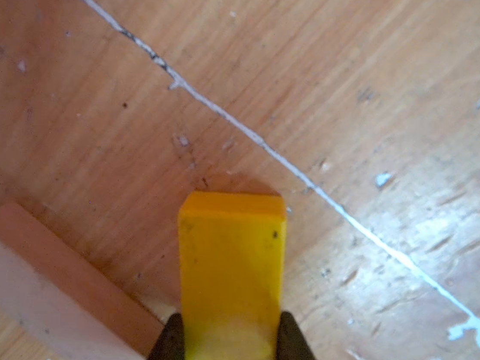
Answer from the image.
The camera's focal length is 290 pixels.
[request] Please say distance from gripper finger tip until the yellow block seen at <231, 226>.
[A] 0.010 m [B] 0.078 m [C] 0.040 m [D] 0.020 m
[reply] [C]
